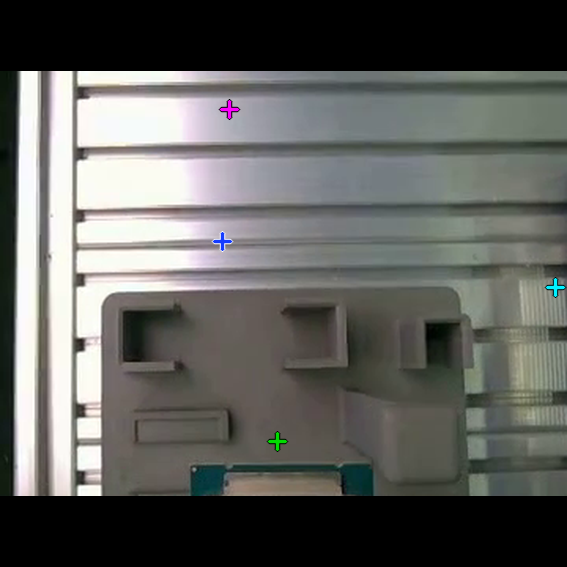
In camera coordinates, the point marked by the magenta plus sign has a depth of 16 inches.
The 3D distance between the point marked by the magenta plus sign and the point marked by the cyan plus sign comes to 9 inches.
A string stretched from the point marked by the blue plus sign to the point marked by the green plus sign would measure 5 inches.
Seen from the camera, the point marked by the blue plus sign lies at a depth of 15 inches.
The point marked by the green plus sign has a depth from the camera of 15 inches.
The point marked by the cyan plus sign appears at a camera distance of 16 inches.
